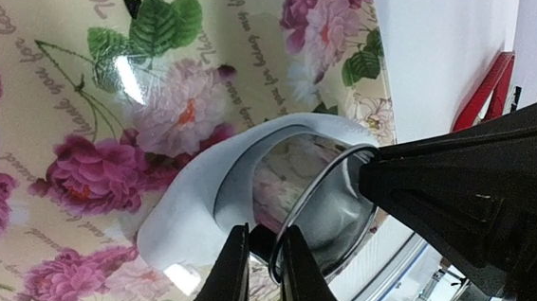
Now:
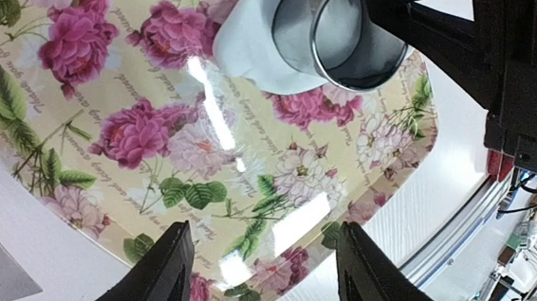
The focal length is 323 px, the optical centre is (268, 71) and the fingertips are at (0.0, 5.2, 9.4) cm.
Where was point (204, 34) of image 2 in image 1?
[134, 169]
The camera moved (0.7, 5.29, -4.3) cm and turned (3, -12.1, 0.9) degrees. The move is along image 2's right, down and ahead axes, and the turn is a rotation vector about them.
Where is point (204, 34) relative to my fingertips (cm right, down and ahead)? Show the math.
Match in image 1: (134, 169)
Lens distortion: significant, but it mostly cancels in the depth
With the camera's turn undone = (134, 169) rotated by (-3, 12.1, -0.9) degrees = (209, 183)
Shift in y = 183 - 34 = 149 px
Pixels from centre = 183 - 71 = 112 px
Depth = (focal length * move down - pixels from centre * move ahead) / shift = (323 * 5.29 - 112 * (-4.3)) / 149 = (1708.67 - (-481.6)) / 149 = 2190.27 / 149 = 14.7 cm
Right of the camera = (x - centre x) * depth / focal length = (204 - 268) * 14.7 / 323 = -2.9 cm
Down from the camera = (y - centre y) * depth / focal length = (34 - 71) * 14.7 / 323 = -1.7 cm
Offset = (right, down, depth) - fingertips = (-2.9, -1.7, 14.7) - (0.0, 5.2, 9.4) = (-2.9, -6.9, 5.3) cm
Between the fingers? no
